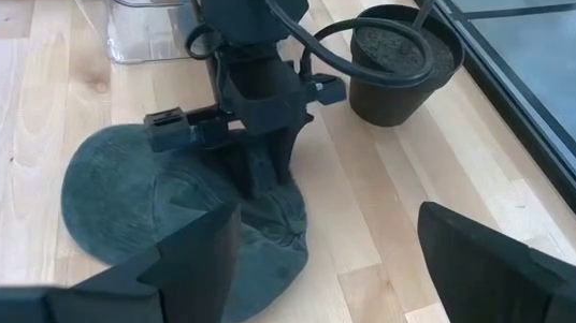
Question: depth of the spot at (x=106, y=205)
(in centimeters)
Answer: 29.5 centimeters

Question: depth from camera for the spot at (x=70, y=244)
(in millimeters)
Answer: 310 millimeters

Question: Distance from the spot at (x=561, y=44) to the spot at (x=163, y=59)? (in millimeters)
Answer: 2591 millimeters

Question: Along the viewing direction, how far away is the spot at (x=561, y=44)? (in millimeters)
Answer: 2126 millimeters

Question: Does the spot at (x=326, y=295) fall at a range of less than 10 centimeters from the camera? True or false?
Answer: false

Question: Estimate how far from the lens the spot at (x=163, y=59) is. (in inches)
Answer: 17.7 inches

